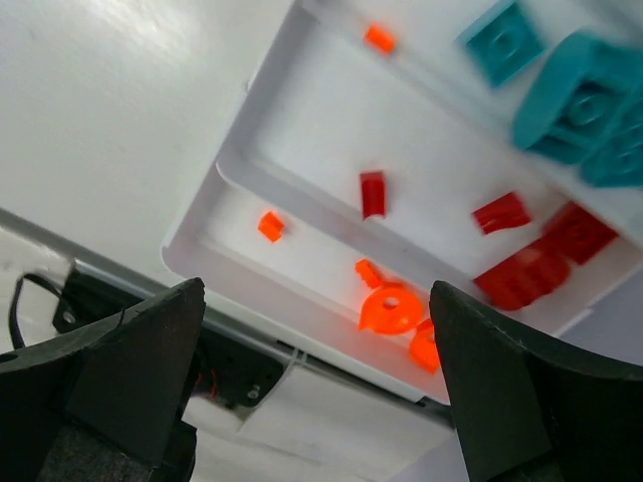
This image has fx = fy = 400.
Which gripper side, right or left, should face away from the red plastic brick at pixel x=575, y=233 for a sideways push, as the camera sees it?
Left.
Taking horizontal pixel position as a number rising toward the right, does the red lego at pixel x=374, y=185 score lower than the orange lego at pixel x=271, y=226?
No.
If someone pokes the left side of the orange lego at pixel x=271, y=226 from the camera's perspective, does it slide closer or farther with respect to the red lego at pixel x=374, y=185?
Closer.
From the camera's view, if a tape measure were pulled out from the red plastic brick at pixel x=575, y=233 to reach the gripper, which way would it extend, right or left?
Left.
